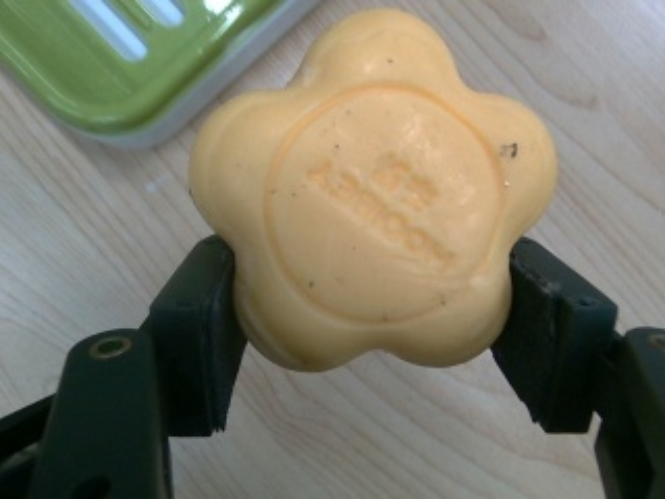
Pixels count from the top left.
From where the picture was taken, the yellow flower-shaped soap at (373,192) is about 68mm away.
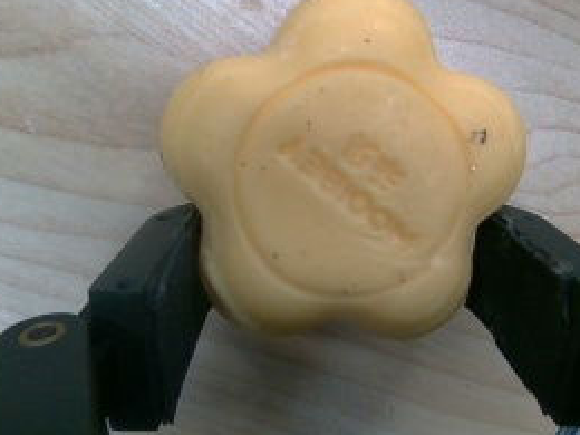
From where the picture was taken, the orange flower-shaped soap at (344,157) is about 68mm away.
